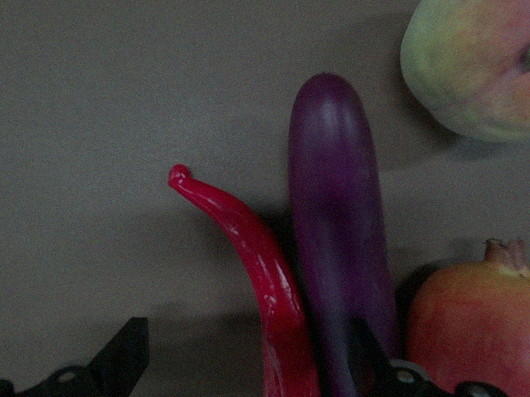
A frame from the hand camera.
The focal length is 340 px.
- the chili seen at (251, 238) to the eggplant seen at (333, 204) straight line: 0.044 m
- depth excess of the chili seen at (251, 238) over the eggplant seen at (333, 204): 0.023 m
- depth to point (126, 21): 0.165 m
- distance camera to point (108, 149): 0.167 m
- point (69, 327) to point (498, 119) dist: 0.215 m
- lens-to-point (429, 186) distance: 0.183 m
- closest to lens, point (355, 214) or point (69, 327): point (355, 214)
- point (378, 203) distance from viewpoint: 0.147 m
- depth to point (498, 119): 0.131 m
